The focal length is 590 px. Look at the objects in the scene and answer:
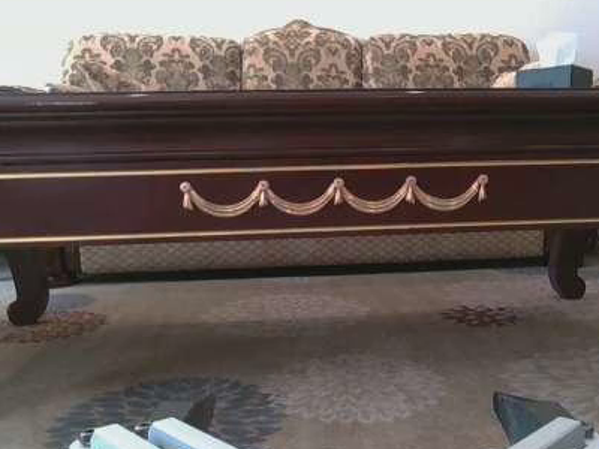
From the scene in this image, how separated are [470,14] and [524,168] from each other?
2.282 meters

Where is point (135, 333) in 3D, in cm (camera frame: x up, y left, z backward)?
(-27.0, 40.5, -145.5)

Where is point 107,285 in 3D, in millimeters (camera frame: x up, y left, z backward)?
(-209, 653, -2016)

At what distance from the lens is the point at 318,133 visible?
849 mm

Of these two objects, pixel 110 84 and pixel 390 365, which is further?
pixel 110 84

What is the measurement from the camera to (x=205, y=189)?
0.856 m

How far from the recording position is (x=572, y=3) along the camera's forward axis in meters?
2.912

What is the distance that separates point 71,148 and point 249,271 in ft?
4.128

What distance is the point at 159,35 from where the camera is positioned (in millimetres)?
2589

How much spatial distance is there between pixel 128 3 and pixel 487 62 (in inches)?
65.14

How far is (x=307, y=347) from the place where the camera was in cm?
128.5

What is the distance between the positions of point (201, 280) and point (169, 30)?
1371 millimetres

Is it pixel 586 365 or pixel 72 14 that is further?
pixel 72 14

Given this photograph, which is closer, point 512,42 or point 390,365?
point 390,365

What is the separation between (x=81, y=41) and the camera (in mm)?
2544

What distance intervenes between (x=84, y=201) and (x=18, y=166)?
9.8 cm

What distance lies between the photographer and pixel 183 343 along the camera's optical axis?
4.451ft

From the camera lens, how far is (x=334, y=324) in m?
1.470

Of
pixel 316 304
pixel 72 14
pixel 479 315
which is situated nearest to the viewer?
pixel 479 315

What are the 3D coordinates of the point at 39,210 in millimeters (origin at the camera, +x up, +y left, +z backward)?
(19, 366, -847)

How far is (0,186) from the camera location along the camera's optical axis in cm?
83.8

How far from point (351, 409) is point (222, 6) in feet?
7.674

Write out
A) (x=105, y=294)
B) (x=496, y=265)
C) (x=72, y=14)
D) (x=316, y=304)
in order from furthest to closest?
1. (x=72, y=14)
2. (x=496, y=265)
3. (x=105, y=294)
4. (x=316, y=304)
